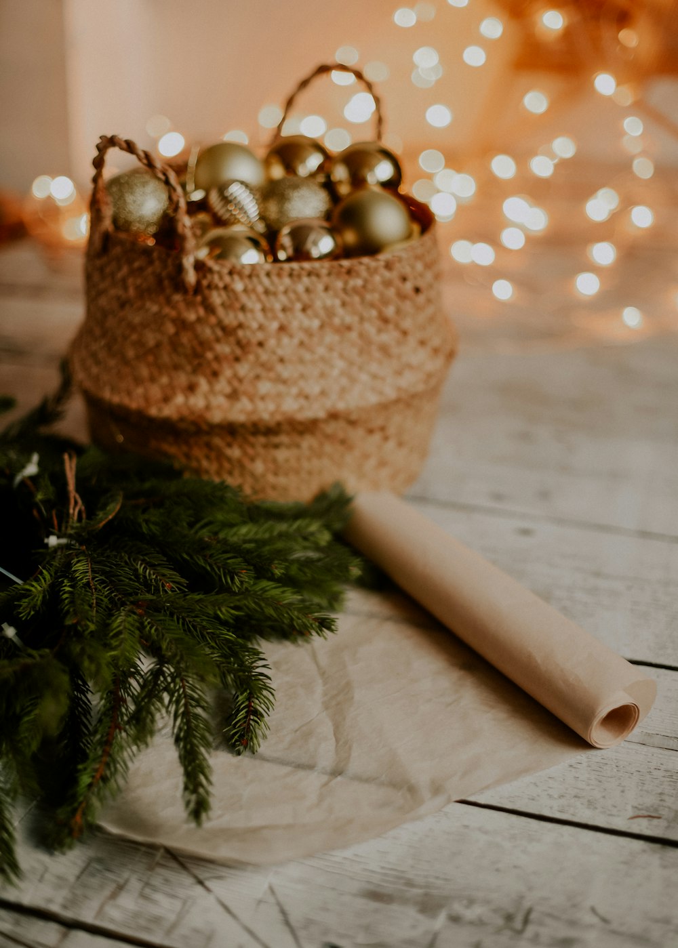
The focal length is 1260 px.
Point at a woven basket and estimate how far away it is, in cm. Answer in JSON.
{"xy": [261, 354], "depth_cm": 95.2}
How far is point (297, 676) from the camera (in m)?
0.89
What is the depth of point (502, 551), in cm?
103.4
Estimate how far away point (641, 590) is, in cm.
98.5
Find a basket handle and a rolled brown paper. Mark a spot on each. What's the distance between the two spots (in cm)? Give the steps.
Basket handle: pixel (106, 209), depth ≈ 98.1 cm
Rolled brown paper: pixel (504, 620), depth ≈ 88.2 cm
Gap in the image plane ≈ 42.7 cm
Depth gap = 98.1 - 88.2 = 9.9 cm
Distance = sqrt(gap in the image plane^2 + depth gap^2) = sqrt(42.7^2 + 9.9^2) = 43.8 cm
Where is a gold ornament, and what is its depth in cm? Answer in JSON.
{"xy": [371, 222], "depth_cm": 99.7}
